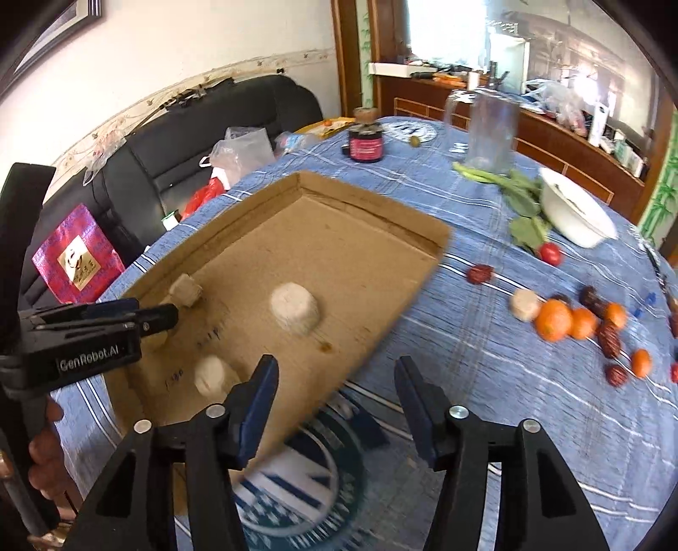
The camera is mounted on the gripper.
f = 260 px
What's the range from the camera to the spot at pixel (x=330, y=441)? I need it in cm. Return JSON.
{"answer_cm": 15}
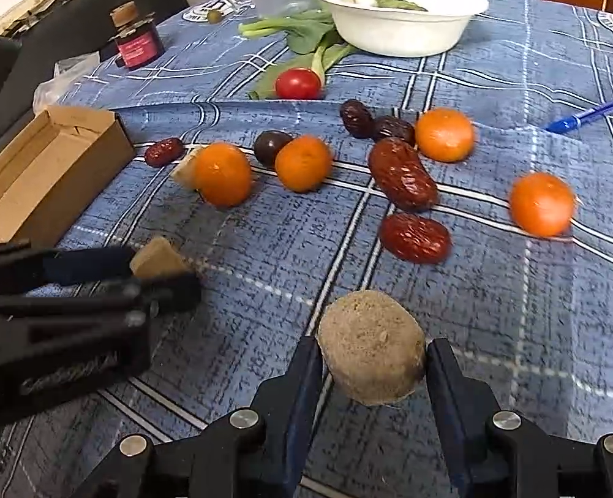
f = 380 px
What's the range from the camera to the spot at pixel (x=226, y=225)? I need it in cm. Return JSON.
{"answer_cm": 20}
